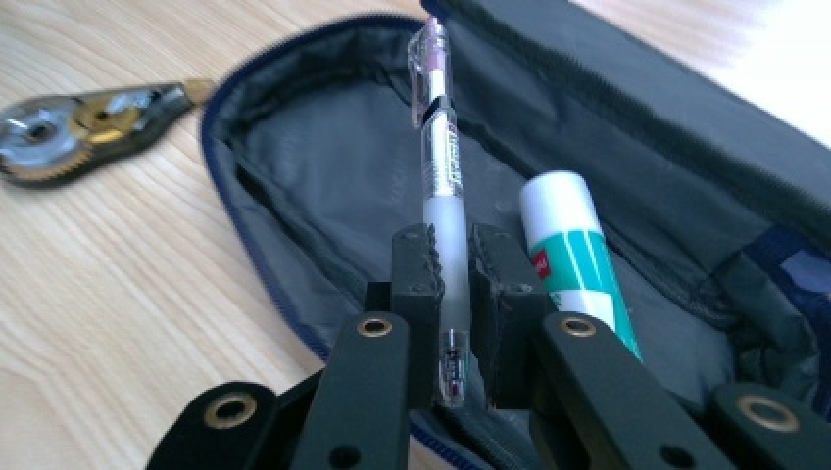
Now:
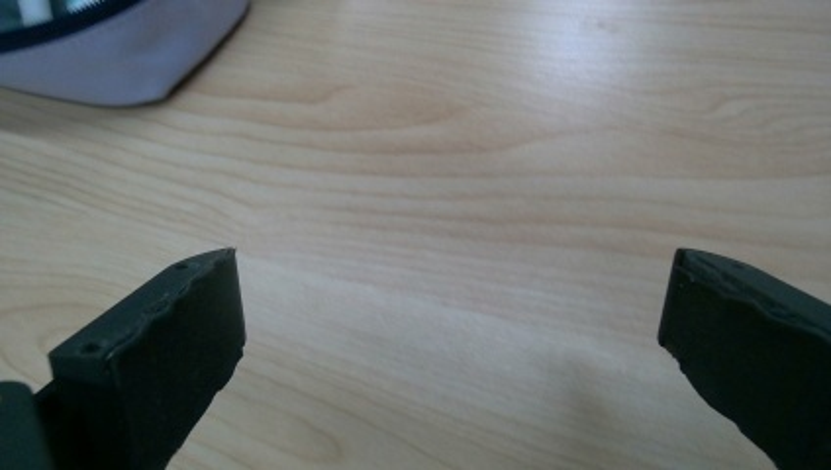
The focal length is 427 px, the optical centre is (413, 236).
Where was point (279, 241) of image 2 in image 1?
out of view
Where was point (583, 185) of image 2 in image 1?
out of view
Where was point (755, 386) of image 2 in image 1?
on the gripper
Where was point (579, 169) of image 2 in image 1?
out of view
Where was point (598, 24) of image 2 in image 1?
out of view
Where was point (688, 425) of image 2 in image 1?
out of view
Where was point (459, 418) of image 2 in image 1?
out of view
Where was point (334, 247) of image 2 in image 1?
out of view
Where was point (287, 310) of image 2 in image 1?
out of view
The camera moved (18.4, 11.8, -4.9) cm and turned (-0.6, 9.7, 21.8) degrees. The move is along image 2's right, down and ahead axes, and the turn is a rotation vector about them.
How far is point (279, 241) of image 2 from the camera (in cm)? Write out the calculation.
Same point in image 1: out of view, so can't triangulate
Depth by eye ≈ 14.7 cm
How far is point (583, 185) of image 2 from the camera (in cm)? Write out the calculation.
Same point in image 1: out of view, so can't triangulate
Depth by eye ≈ 15.0 cm
